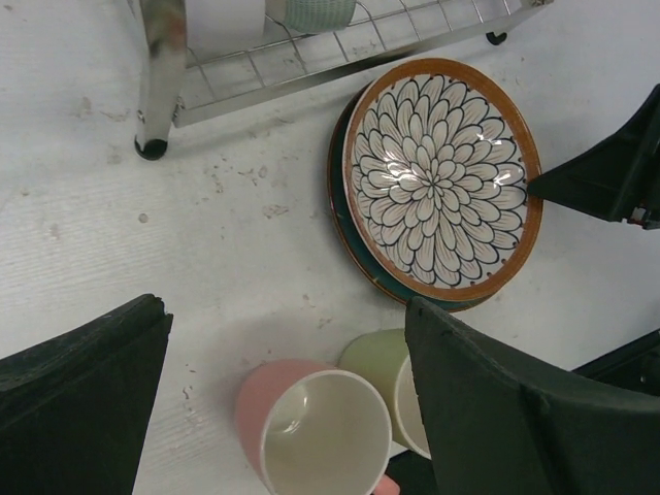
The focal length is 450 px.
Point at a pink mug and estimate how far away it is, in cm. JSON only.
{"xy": [311, 413], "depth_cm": 33.7}
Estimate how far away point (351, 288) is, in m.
0.380
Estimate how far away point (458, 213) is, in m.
0.404
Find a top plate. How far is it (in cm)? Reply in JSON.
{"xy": [438, 144], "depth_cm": 40.2}
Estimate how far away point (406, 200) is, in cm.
38.1
